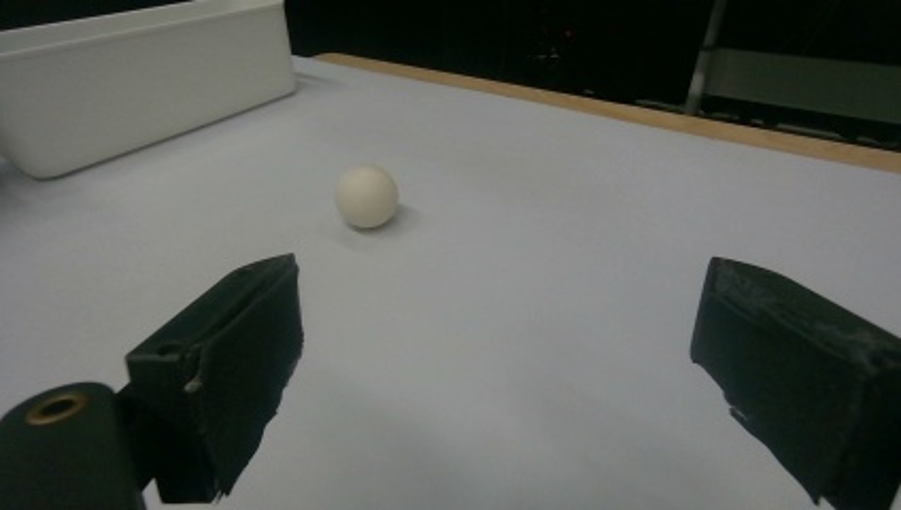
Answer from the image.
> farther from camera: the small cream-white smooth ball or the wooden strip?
The wooden strip
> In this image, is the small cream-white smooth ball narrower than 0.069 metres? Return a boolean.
True
